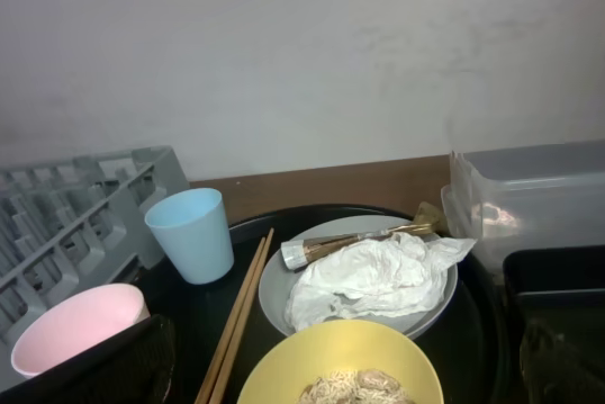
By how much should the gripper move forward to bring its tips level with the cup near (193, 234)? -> 0.237 metres.
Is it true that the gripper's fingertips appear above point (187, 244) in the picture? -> No.
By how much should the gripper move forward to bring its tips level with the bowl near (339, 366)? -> 0.103 metres.
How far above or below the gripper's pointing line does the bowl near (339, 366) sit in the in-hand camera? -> Down: 0.130 metres.
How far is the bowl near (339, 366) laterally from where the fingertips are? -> Left: 0.005 metres.
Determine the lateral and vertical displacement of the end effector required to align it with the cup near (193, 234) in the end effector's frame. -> Left: 0.149 metres / down: 0.106 metres.
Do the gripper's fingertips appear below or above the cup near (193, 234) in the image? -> Below.
